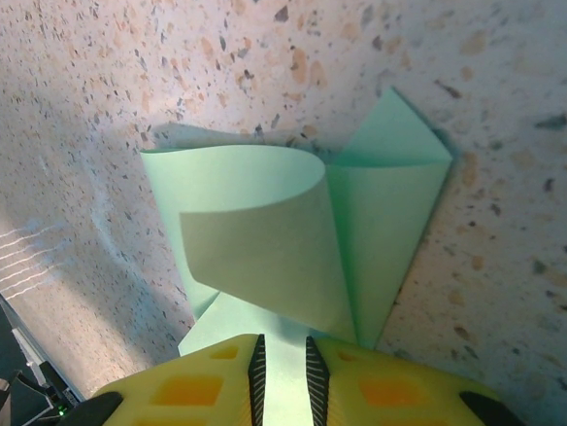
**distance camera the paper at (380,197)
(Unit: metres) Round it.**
0.06 metres

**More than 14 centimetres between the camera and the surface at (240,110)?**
No

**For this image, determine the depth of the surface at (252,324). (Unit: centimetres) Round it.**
11 centimetres

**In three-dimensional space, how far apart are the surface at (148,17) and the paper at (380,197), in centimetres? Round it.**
7 centimetres

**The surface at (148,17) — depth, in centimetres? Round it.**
9 centimetres

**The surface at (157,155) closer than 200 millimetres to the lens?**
Yes

